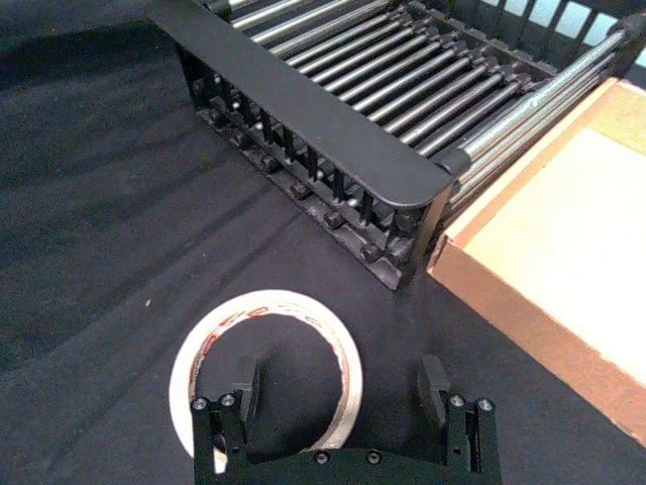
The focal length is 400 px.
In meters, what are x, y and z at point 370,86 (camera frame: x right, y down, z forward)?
(0.036, -0.131, 0.320)

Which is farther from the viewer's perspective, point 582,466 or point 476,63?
point 476,63

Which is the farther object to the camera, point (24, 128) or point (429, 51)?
point (429, 51)

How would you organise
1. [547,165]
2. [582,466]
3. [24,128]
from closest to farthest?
[582,466]
[547,165]
[24,128]

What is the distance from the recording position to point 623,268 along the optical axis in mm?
236

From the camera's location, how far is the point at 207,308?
0.22 meters

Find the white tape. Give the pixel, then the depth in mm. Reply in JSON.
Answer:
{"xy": [271, 299], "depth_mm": 216}

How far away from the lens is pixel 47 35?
38.5cm

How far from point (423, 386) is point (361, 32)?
32.7 cm

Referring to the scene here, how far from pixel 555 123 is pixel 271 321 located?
22.1cm

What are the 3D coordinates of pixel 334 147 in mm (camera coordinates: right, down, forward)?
(4, -43, 168)

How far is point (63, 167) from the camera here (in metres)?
0.28

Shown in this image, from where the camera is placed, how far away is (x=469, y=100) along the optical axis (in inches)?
12.18

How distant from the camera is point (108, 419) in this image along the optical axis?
7.44 inches

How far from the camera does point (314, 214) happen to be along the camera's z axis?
254 millimetres

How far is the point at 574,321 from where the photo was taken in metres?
0.22

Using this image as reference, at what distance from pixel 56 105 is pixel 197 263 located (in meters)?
0.21

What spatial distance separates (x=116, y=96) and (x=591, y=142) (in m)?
0.38
